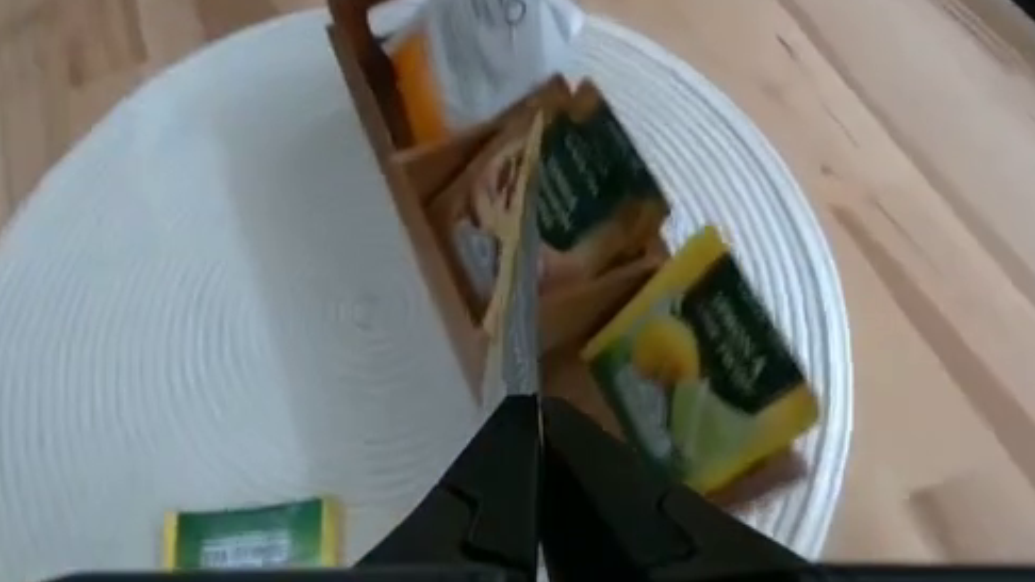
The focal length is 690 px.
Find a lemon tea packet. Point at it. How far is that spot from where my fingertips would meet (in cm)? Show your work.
Where the fingertips would meet: at (547, 422), depth: about 10.9 cm
Lemon tea packet: at (275, 536), depth: about 24.8 cm
Ahead = object depth - fingertip depth = 24.8 - 10.9 = 13.9 cm
Right of the fingertips: about -8.4 cm
Down from the fingertips: about 6.5 cm
Distance = sqrt(ahead^2 + right^2 + down^2) = sqrt(13.9^2 + (-8.4)^2 + 6.5^2) = 17.5 cm
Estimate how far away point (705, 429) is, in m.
0.210
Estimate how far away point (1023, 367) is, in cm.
25.2
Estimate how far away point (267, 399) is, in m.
0.275
